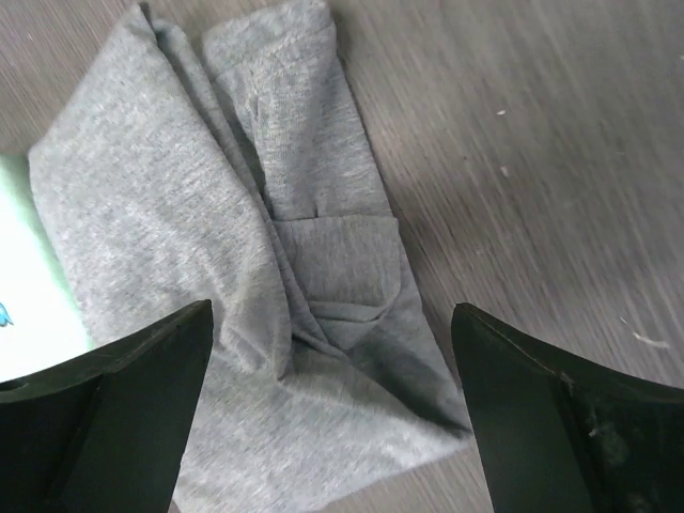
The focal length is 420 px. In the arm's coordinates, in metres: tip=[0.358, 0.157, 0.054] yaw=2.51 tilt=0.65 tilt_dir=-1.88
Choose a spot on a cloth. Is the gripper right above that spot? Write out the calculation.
Cloth: pixel (212, 173)
Going straight down, the gripper lands at: (348, 285)
Gap right in the image: about -0.046 m
Gap up in the image: about 0.047 m
Image right, in the arm's axes = (cos(yaw), sin(yaw)) = (cos(2.51), sin(2.51)) = (-0.807, 0.590)
Image up, in the arm's axes = (-sin(yaw), cos(yaw)) = (-0.590, -0.807)
Move = gap right * image right + gap up * image up = -0.046 * (-0.807, 0.590) + 0.047 * (-0.590, -0.807) = (0.009, -0.065) m
New position = tip + move = (0.358, 0.157) + (0.009, -0.065) = (0.367, 0.092) m
Length of the move = sqrt(0.009^2 + (-0.065)^2) = 0.066 m
Lined up (within 0.02 m)? 0.066 >= 0.02, so no
